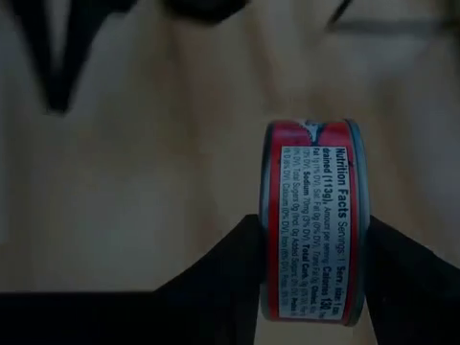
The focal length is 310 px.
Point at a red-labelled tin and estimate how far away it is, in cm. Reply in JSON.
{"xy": [311, 220], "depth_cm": 8.8}
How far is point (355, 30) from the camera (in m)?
0.372
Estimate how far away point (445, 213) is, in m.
0.338
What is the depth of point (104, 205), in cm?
23.4
